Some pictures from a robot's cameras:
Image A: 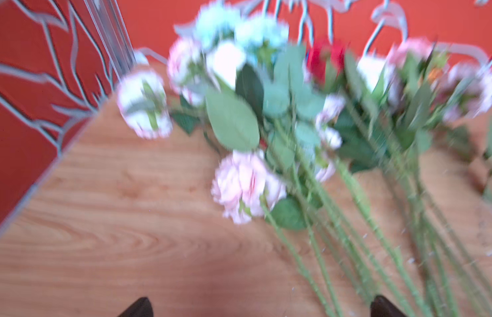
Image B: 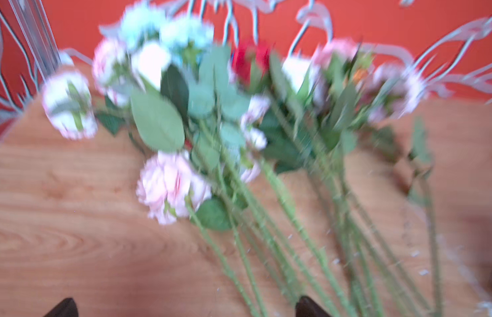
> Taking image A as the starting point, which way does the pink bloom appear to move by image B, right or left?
left
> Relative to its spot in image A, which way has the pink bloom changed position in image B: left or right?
left
